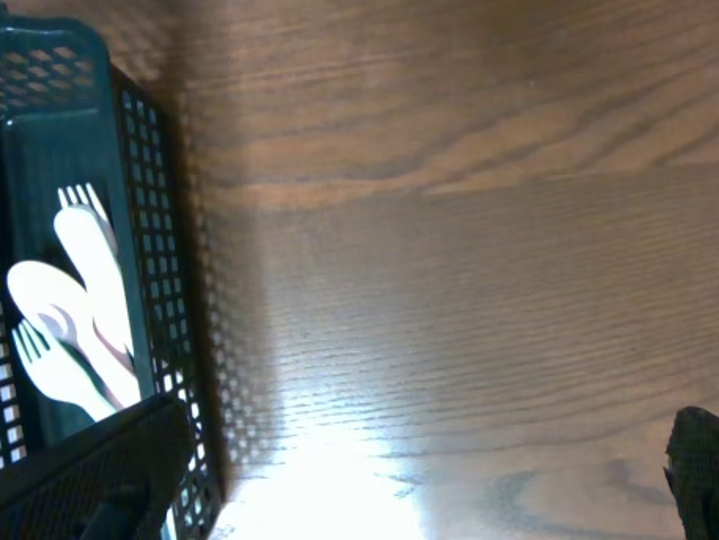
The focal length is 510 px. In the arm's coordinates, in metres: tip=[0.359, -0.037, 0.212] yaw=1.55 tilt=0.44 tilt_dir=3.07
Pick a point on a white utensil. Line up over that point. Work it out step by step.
White utensil: pixel (57, 373)
Where the gripper would land: (417, 314)
Offset right in the picture ≈ -0.203 m
Offset up in the picture ≈ -0.032 m
Picture right, in the arm's axes = (cos(yaw), sin(yaw)) = (cos(1.55), sin(1.55)) = (0.021, 1.000)
Picture up, in the arm's axes = (-sin(yaw), cos(yaw)) = (-1.000, 0.021)
Move = offset right * picture right + offset up * picture up = -0.203 * (0.021, 1.000) + (-0.032) * (-1.000, 0.021) = (0.028, -0.204) m
Goal = tip + move = (0.359, -0.037) + (0.028, -0.204) = (0.387, -0.241) m
Distance to move = sqrt(0.028^2 + (-0.204)^2) = 0.206 m
Lined up before moving (within 0.02 m)? 0.206 >= 0.02, so no
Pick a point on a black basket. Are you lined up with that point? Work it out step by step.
Black basket: pixel (43, 123)
Where the gripper would land: (417, 314)
Offset right in the picture ≈ -0.227 m
Offset up in the picture ≈ 0.114 m
Picture right, in the arm's axes = (cos(yaw), sin(yaw)) = (cos(1.55), sin(1.55)) = (0.021, 1.000)
Picture up, in the arm's axes = (-sin(yaw), cos(yaw)) = (-1.000, 0.021)
Move = offset right * picture right + offset up * picture up = -0.227 * (0.021, 1.000) + 0.114 * (-1.000, 0.021) = (-0.119, -0.225) m
Goal = tip + move = (0.359, -0.037) + (-0.119, -0.225) = (0.240, -0.262) m
Distance to move = sqrt((-0.119)^2 + (-0.225)^2) = 0.255 m
Lined up (within 0.02 m)? 0.255 >= 0.02, so no
